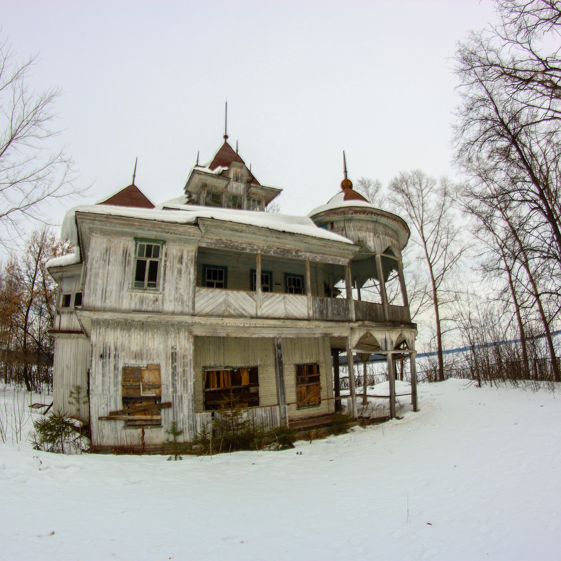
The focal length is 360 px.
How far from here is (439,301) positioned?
90.4 ft

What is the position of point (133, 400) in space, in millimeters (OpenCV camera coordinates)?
(-4370, 3553, 10539)

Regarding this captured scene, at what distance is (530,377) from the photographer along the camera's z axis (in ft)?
59.6

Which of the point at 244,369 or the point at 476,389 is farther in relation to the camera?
the point at 476,389

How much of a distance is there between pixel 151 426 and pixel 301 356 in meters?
7.35

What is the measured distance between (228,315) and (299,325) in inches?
111

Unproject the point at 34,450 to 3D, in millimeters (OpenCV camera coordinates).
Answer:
(-5909, 4091, 8539)

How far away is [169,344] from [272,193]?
442 inches

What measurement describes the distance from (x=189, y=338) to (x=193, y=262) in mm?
2578

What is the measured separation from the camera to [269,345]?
15.2m

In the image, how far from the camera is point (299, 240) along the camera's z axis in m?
13.8

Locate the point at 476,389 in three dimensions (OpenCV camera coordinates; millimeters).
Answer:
(10518, 5855, 19078)

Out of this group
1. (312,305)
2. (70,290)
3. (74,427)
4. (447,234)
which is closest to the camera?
(74,427)

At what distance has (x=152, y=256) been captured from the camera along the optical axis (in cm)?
1177

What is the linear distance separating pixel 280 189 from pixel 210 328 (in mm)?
10410

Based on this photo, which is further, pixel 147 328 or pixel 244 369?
pixel 244 369

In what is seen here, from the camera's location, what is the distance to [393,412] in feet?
50.0

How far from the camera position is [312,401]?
15.0 metres

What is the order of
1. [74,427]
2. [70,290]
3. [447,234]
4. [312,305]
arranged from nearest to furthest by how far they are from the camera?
[74,427], [312,305], [70,290], [447,234]

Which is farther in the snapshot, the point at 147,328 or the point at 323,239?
the point at 323,239

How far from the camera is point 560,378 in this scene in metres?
16.9

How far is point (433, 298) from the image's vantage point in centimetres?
2758

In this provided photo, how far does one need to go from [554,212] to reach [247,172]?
14.3m
